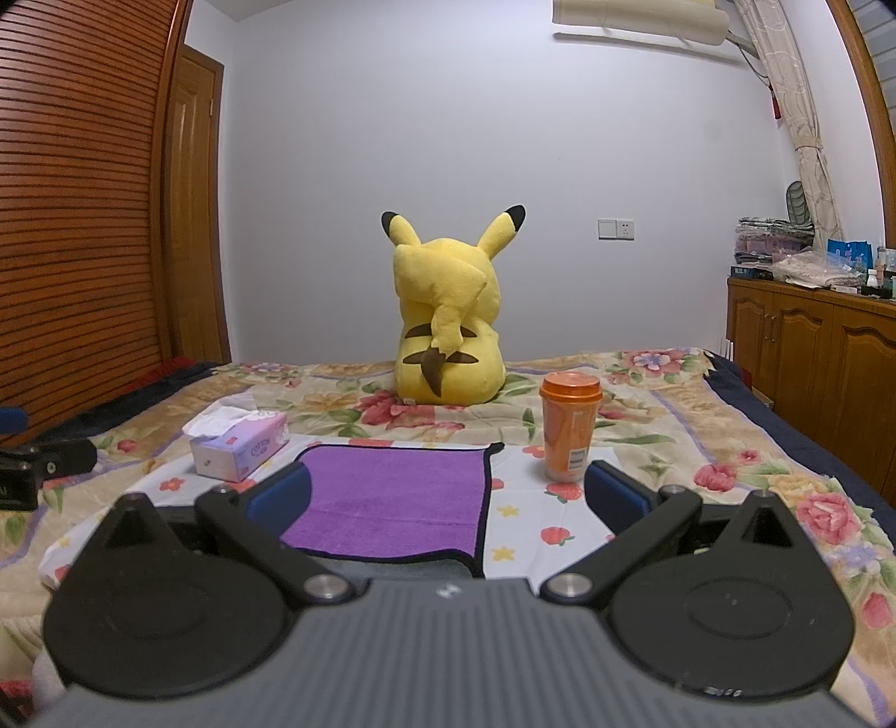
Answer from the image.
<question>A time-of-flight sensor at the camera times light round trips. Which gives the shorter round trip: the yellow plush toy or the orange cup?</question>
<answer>The orange cup</answer>
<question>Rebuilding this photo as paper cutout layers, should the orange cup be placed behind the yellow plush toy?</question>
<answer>No</answer>
